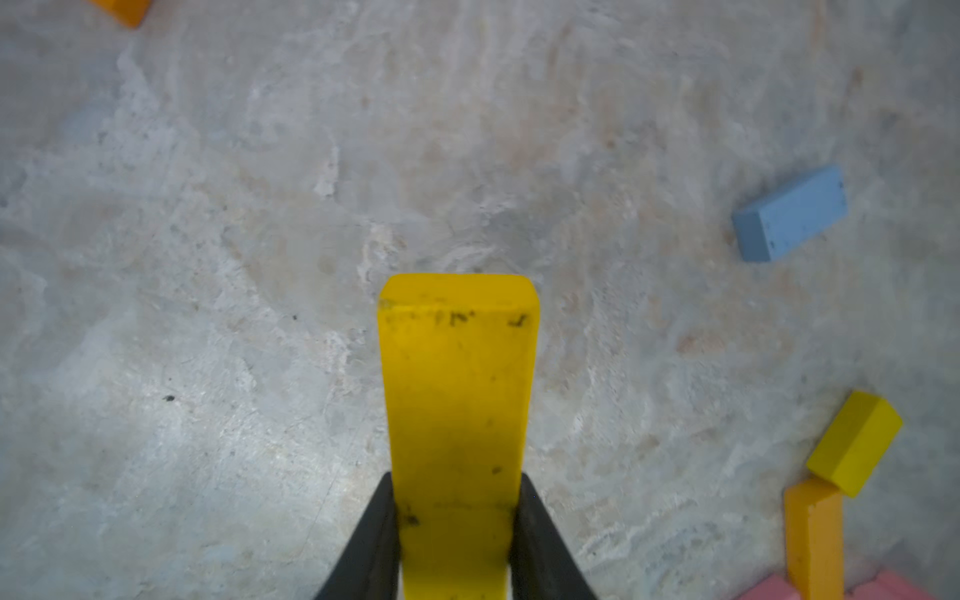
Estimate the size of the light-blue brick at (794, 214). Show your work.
Physical span ≈ 6.9 cm
Endpoints: (739, 244), (843, 189)
Span in the image = √((843 - 739)² + (244 - 189)²) = 118 px
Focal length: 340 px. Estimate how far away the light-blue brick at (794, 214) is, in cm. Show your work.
Distance = focal length · physical span / span in the image = 340 · 6.9 / 118 = 19.9 cm
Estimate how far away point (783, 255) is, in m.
0.21
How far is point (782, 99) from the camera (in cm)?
19.9
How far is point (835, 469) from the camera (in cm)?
22.5
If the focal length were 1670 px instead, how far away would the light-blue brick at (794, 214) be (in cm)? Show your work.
Distance = focal length · physical span / span in the image = 1670 · 6.9 / 118 = 97.7 cm
